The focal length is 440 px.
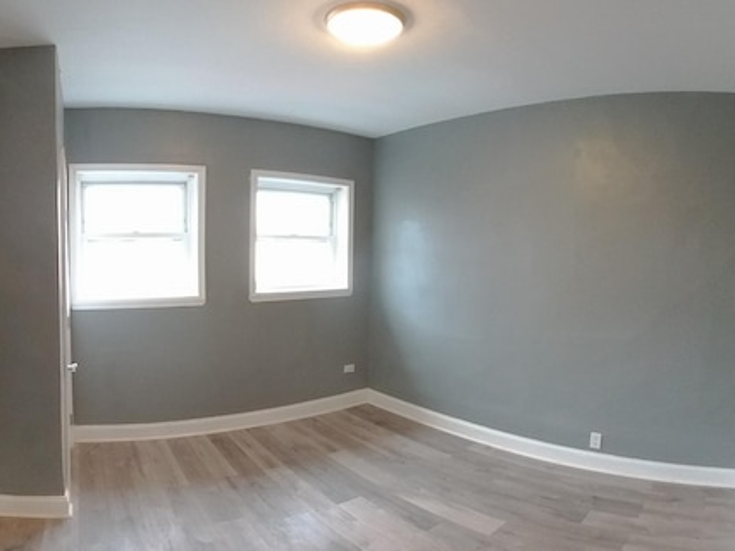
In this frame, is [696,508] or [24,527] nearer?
[24,527]

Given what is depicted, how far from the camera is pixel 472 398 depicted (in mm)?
3637

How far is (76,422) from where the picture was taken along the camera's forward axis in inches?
114

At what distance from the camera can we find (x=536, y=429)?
11.1ft

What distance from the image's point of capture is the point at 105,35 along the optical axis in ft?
6.23

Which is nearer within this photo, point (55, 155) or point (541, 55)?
point (55, 155)

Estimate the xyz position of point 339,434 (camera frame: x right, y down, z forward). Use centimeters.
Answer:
(-24, 125, 349)

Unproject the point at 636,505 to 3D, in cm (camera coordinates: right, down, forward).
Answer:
(147, 129, 278)

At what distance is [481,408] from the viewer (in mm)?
3595

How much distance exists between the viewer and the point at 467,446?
3.45m

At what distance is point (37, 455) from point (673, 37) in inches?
145

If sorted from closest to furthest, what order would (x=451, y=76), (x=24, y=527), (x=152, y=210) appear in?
(x=24, y=527), (x=451, y=76), (x=152, y=210)

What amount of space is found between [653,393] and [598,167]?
1.48 metres

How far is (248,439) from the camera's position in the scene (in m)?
3.25

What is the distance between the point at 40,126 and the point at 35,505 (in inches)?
76.4

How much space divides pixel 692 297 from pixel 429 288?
1.65 meters

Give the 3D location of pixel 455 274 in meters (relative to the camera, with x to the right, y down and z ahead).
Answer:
(0.67, -0.01, 3.73)

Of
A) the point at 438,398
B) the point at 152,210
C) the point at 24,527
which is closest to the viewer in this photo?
the point at 24,527

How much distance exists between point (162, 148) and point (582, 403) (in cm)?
344

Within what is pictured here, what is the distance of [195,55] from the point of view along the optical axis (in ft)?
7.16

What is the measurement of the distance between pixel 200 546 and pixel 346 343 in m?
2.31

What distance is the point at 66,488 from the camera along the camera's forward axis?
2113 mm

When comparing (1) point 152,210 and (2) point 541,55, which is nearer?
(2) point 541,55
